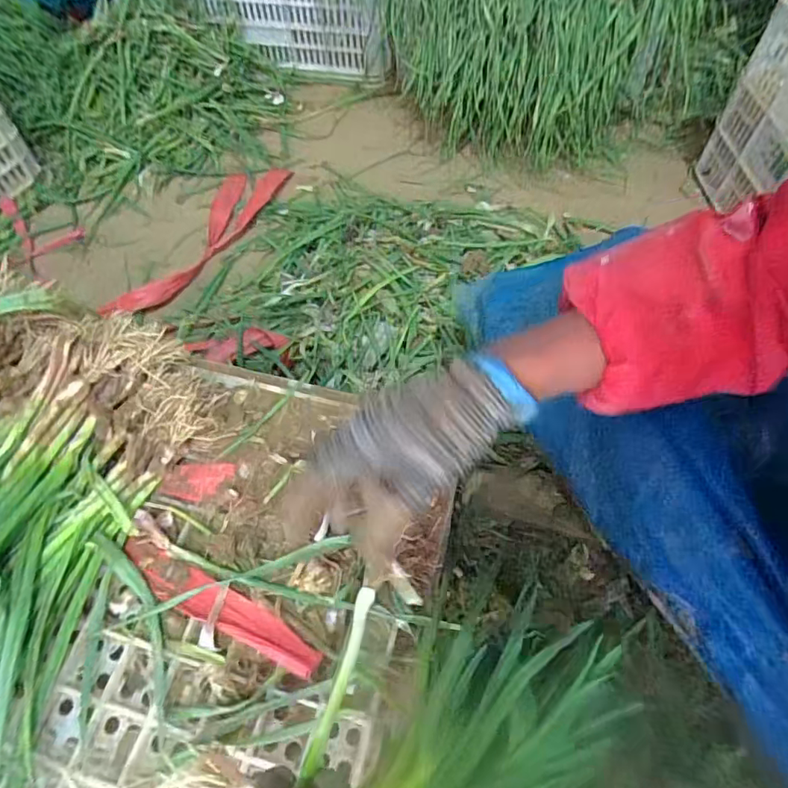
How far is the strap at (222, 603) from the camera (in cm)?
42.5
